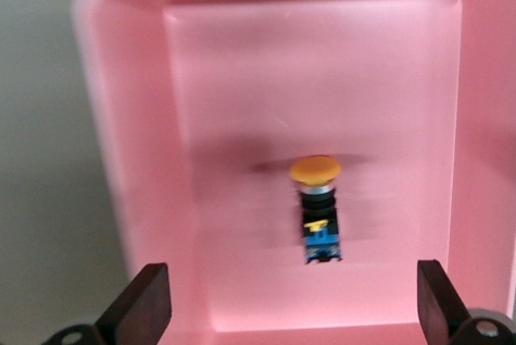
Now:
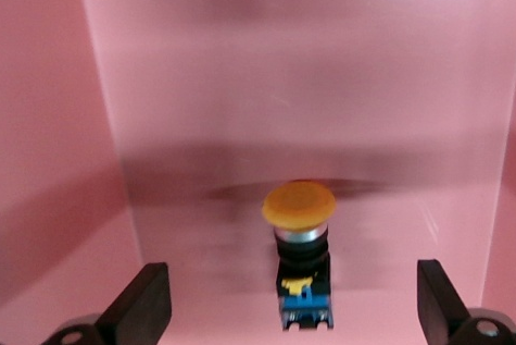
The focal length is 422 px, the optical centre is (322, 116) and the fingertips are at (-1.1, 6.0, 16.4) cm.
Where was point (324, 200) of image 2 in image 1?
[332, 164]
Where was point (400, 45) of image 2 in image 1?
[380, 60]
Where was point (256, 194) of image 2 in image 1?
[285, 167]
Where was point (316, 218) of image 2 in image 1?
[328, 176]
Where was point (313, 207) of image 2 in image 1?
[325, 169]
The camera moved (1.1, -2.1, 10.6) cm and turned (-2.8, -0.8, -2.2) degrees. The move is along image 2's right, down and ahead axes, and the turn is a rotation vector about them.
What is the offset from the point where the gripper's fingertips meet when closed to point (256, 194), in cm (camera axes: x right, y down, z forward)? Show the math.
Same point in image 1: (285, 167)
Lens distortion: small
Corrected for the turn = (285, 167) rotated by (2.8, 0.8, 2.2) degrees = (290, 145)
Parallax in y = 145 - 194 = -49 px
Pixels from centre = 145 - 116 = 29 px
Depth = (focal length * move down - pixels from centre * move ahead) / parallax = (422 * (-2.1) - 29 * 10.6) / (-49) = (-886.2 - 307.4) / (-49) = -1193.6 / (-49) = 24.4 cm
Right of the camera = (x - centre x) * depth / focal length = (256 - 322) * 24.4 / 422 = -3.8 cm
Down from the camera = (y - centre y) * depth / focal length = (194 - 116) * 24.4 / 422 = 4.5 cm
Offset = (right, down, depth) - fingertips = (-3.8, 4.5, 24.4) - (-1.1, 6.0, 16.4) = (-2.7, -1.5, 8.0) cm
Between the fingers? no
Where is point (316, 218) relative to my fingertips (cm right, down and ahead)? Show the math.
Same point in image 1: (328, 176)
Lens distortion: small
Corrected for the turn = (328, 176) rotated by (2.8, 0.8, 2.2) degrees = (332, 155)
Parallax in y = 155 - 218 = -63 px
Pixels from centre = 155 - 116 = 39 px
Depth = (focal length * move down - pixels from centre * move ahead) / parallax = (422 * (-2.1) - 39 * 10.6) / (-63) = (-886.2 - 413.4) / (-63) = -1299.6 / (-63) = 20.6 cm
Right of the camera = (x - centre x) * depth / focal length = (316 - 322) * 20.6 / 422 = -0.3 cm
Down from the camera = (y - centre y) * depth / focal length = (218 - 116) * 20.6 / 422 = 5.0 cm
Offset = (right, down, depth) - fingertips = (-0.3, 5.0, 20.6) - (-1.1, 6.0, 16.4) = (0.8, -1.0, 4.2) cm
Between the fingers? no
